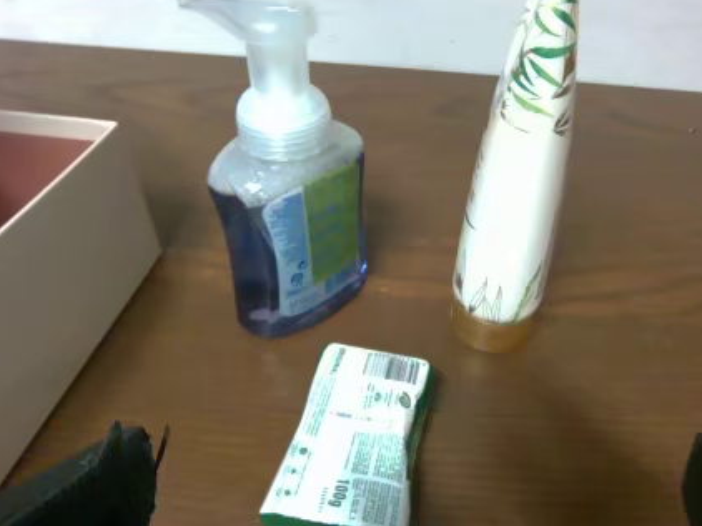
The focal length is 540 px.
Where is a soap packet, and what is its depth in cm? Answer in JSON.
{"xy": [333, 511], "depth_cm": 19.9}
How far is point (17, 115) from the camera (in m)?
0.287
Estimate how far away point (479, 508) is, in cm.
23.4
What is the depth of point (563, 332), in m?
0.310
